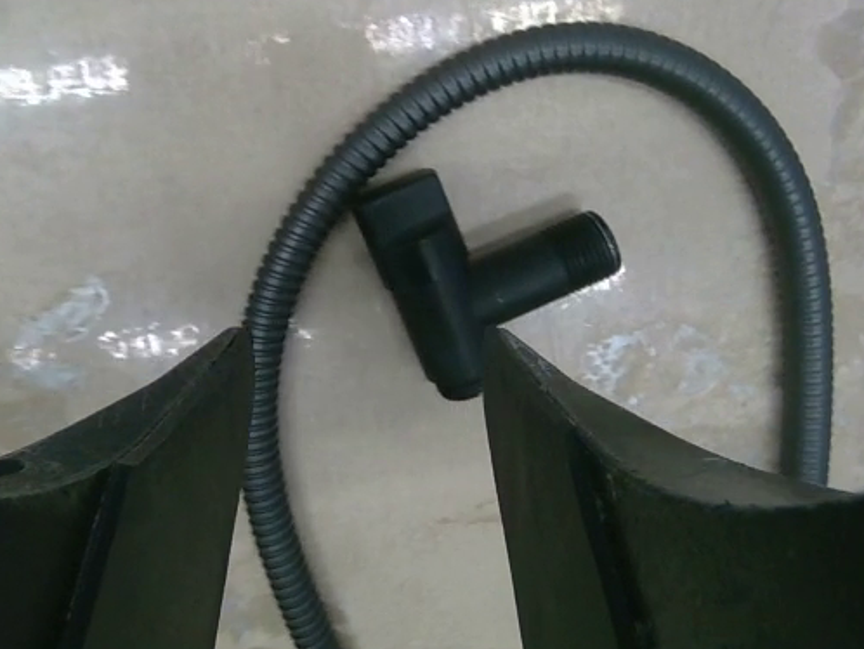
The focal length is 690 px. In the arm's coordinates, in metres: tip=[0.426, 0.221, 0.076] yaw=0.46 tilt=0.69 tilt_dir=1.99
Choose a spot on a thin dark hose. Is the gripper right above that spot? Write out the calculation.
Thin dark hose: pixel (642, 56)
Spot straight below the gripper: (362, 288)
Error right in the image ≈ 0.075 m
Error up in the image ≈ 0.066 m
Image right, in the arm's axes = (cos(yaw), sin(yaw)) = (cos(0.46), sin(0.46)) = (0.896, 0.444)
Image up, in the arm's axes = (-sin(yaw), cos(yaw)) = (-0.444, 0.896)
Move = error right · image right + error up · image up = 0.075 · (0.896, 0.444) + 0.066 · (-0.444, 0.896) = (0.038, 0.092) m
Target = tip + move = (0.426, 0.221) + (0.038, 0.092) = (0.464, 0.313) m
Distance to move = √(0.038² + 0.092²) = 0.100 m
Lined up (within 0.02 m)? 0.100 ≥ 0.02, so no
